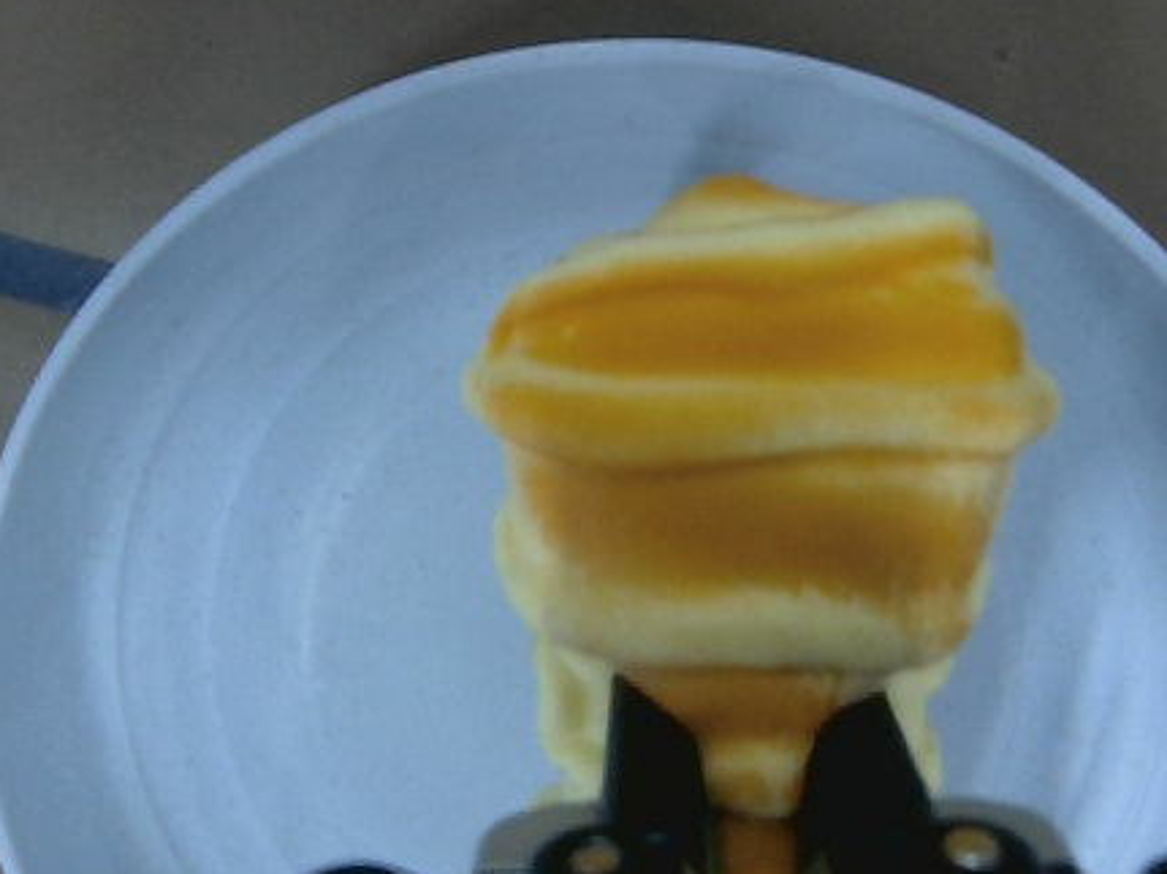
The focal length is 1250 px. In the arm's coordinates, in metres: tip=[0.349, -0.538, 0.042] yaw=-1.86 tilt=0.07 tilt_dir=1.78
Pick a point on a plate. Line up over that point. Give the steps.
Plate: pixel (251, 652)
Spot straight below the gripper: (747, 756)
Error right in the image ≈ -0.080 m
Error up in the image ≈ -0.004 m
Image right, in the arm's axes = (cos(yaw), sin(yaw)) = (cos(-1.86), sin(-1.86)) = (-0.285, -0.958)
Image up, in the arm's axes = (-sin(yaw), cos(yaw)) = (0.958, -0.285)
Move = error right × image right + error up × image up = -0.080 × (-0.285, -0.958) + (-0.004) × (0.958, -0.285) = (0.019, 0.078) m
Target = tip + move = (0.349, -0.538) + (0.019, 0.078) = (0.368, -0.460) m
Distance to move = √(0.019² + 0.078²) = 0.080 m
Lined up to begin with (within 0.02 m)? 0.080 ≥ 0.02, so no
